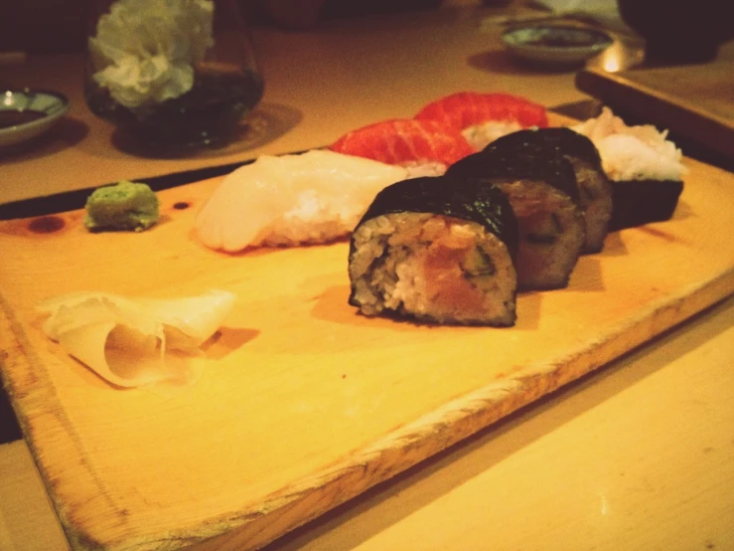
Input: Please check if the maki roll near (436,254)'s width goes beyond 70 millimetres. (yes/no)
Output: no
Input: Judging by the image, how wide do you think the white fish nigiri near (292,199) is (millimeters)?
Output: 29 millimetres
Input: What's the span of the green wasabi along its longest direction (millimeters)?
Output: 23 millimetres
